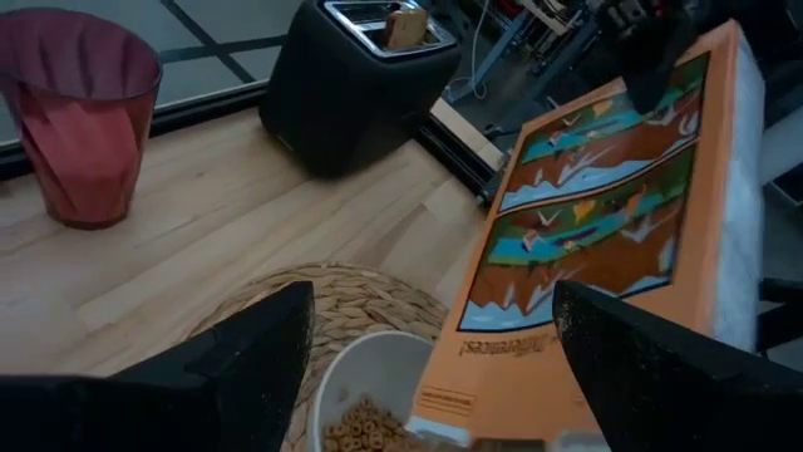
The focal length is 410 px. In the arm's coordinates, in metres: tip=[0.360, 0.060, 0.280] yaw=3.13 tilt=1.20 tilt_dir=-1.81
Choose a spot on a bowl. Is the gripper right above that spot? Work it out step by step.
Bowl: pixel (377, 401)
Spot straight below the gripper: below the picture
Gap right in the picture ≈ 0.111 m
Gap up in the picture ≈ 0.087 m
Picture right, in the arm's axes = (cos(yaw), sin(yaw)) = (cos(3.13), sin(3.13)) = (-1.000, 0.012)
Picture up, in the arm's axes = (-sin(yaw), cos(yaw)) = (-0.012, -1.000)
Move = gap right × picture right + gap up × picture up = 0.111 × (-1.000, 0.012) + 0.087 × (-0.012, -1.000) = (-0.112, -0.086) m
New position = tip + move = (0.360, 0.060) + (-0.112, -0.086) = (0.248, -0.026) m
Length of the move = √((-0.112)² + (-0.086)²) = 0.141 m
Lined up (within 0.02 m)? 0.141 ≥ 0.02, so no
